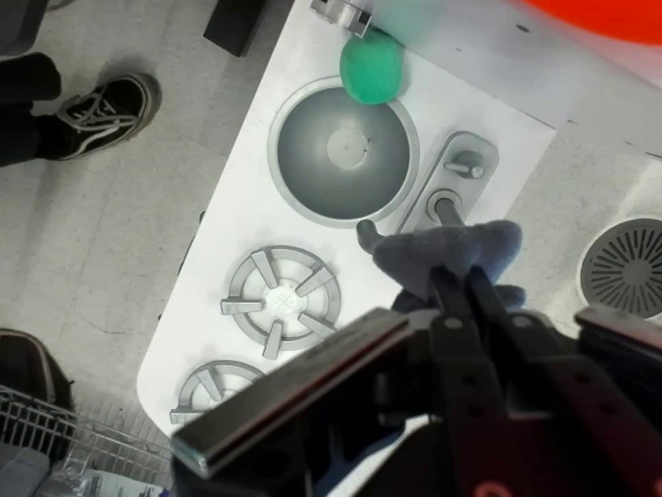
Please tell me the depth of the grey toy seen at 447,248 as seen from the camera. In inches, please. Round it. 7
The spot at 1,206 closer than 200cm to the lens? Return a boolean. True
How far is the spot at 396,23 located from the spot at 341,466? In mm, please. 333
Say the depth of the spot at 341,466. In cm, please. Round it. 10
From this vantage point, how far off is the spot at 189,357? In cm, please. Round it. 64
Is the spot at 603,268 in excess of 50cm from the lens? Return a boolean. True
